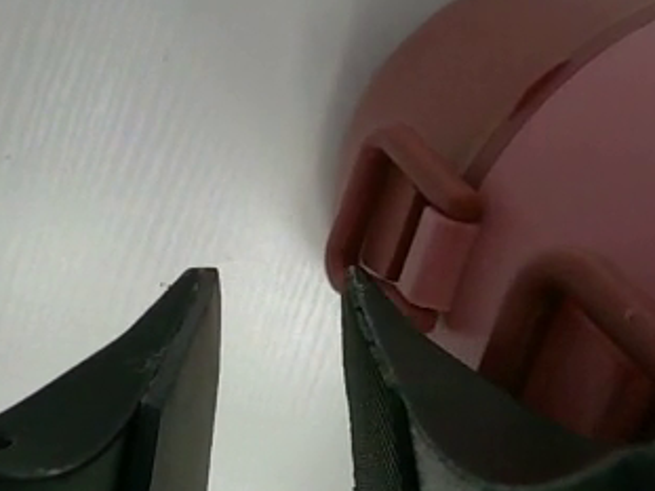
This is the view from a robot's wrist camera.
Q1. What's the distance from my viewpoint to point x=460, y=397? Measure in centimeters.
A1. Close to 9.1 centimeters.

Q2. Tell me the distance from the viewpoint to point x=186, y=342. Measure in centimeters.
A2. The depth is 10.7 centimeters.

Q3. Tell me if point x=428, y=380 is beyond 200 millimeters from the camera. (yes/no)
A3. no

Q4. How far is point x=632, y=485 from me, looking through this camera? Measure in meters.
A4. 0.034 meters.

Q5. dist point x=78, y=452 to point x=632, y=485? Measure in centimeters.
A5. Estimated: 5.0 centimeters.

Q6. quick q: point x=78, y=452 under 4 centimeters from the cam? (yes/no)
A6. no

